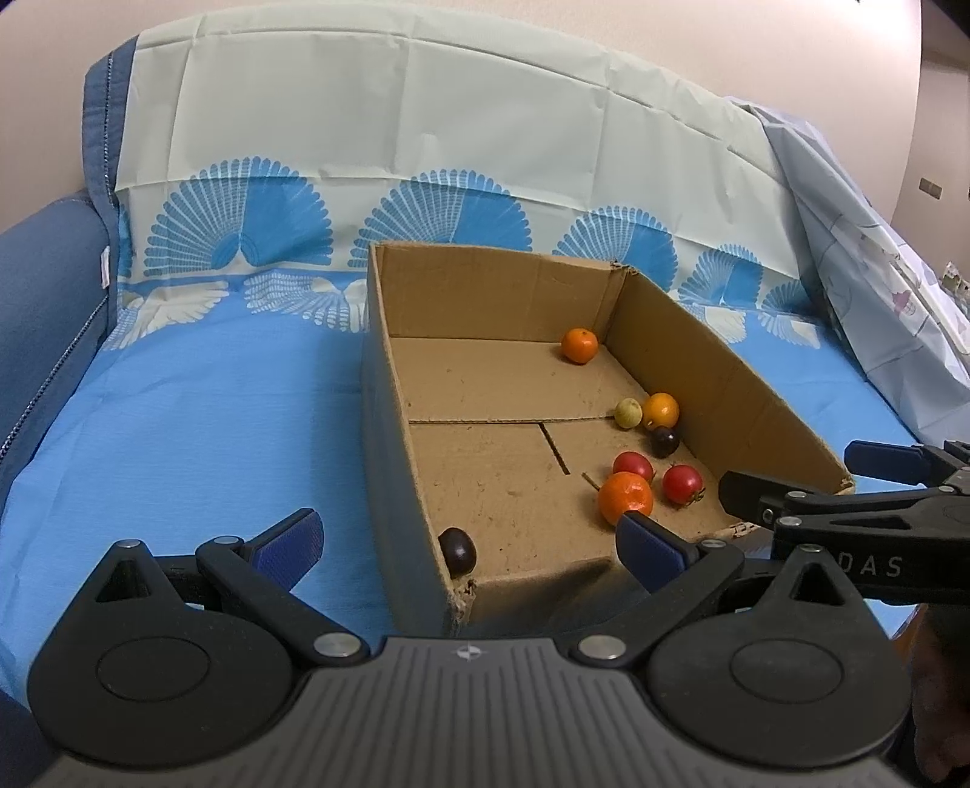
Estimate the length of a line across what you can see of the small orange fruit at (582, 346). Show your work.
True span ~ 4.0 cm
Edges: (563, 337), (596, 353)
Apparent span = sqrt((596 - 563)**2 + (353 - 337)**2) = 37 px
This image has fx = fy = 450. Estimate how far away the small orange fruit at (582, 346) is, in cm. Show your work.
Depth = focal length * true span / apparent span = 450 * 4.0 / 37 = 48.6 cm
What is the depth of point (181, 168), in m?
0.44
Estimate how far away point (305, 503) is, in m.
0.32
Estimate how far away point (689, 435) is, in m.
0.39
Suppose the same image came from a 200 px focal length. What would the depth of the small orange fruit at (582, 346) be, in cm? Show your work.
Depth = focal length * true span / apparent span = 200 * 4.0 / 37 = 21.6 cm
